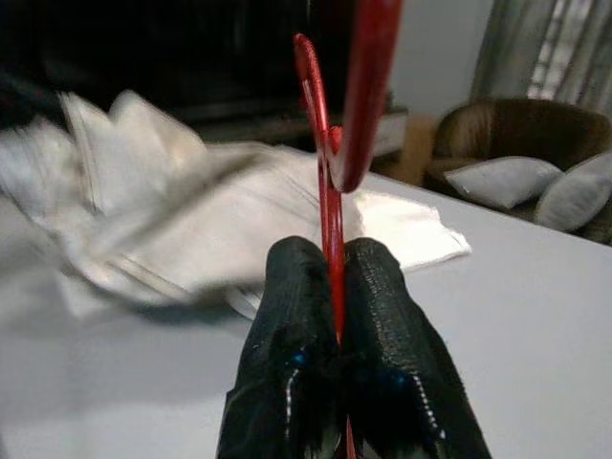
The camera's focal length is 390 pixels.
What's the range from the camera to the spot at pixel (92, 317)?
37.4 cm

From where this photo was taken, how far away is the spot at pixel (133, 179)?
32.0 cm

How far from the camera would you say the spot at pixel (78, 245) is?
31.1 cm

